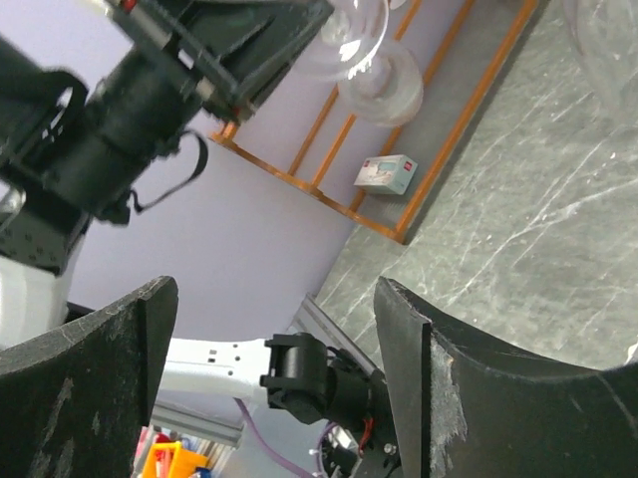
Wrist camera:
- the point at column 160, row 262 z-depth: 71 centimeters
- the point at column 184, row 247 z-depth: 72 centimeters
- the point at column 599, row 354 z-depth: 36 centimeters
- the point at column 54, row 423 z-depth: 7 centimeters
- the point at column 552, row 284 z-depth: 42 centimeters
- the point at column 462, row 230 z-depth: 56 centimeters
